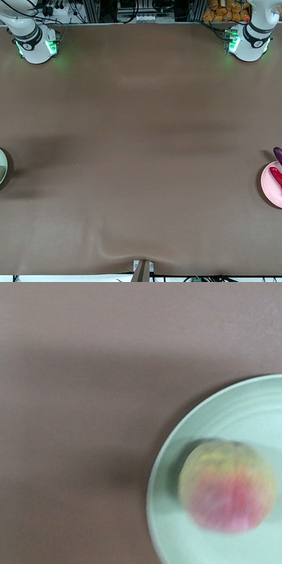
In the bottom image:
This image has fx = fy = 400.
Find the distance between the surface at 131,387 and the surface at 13,336. Report lengths in centimeters.
11.2
Compute the depth of the surface at 118,331 in camera coordinates. Report lengths in centimeters.
34.0
Guess how far the surface at 131,387 is from the lens. Report lengths in centimeters.
34.6
If I drew a straight line from the surface at 74,490 to the surface at 139,345, how long would it be (centimeters)?
14.7
